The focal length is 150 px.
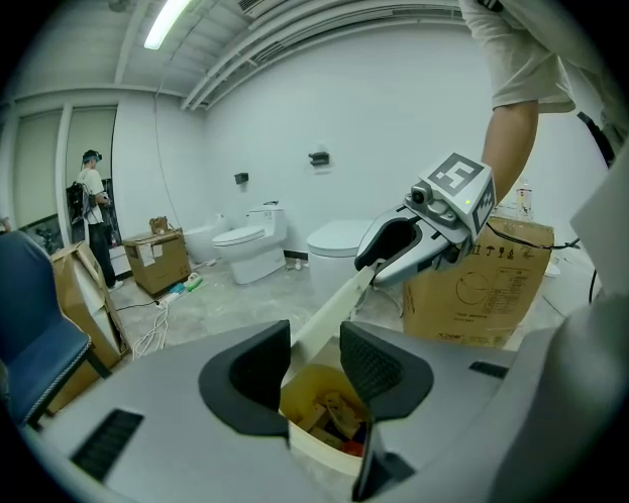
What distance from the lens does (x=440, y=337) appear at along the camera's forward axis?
56.3 centimetres

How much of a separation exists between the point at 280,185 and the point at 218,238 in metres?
0.98

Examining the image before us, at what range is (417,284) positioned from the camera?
68.1cm

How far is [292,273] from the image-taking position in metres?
1.61

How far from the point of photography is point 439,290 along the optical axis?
0.52m

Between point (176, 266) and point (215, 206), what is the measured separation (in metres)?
1.62

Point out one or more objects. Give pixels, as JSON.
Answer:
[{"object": "trash bin", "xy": [319, 451]}, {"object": "yellow liner", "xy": [297, 396]}]

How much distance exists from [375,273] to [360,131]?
1.59 meters

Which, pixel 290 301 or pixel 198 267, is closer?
pixel 290 301

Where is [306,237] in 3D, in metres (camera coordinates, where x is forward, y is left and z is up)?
(1.829, 0.098, 0.165)

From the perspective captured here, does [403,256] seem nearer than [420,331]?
Yes

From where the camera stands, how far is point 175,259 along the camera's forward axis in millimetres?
1234

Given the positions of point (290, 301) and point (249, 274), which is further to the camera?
point (249, 274)

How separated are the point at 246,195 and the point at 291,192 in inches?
30.98

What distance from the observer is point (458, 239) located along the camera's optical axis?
0.13 meters

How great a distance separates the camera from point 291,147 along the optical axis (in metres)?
1.53

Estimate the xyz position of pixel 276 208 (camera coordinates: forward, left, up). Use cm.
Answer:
(154.1, 40.3, 44.9)

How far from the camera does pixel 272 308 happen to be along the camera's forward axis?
41.97 inches
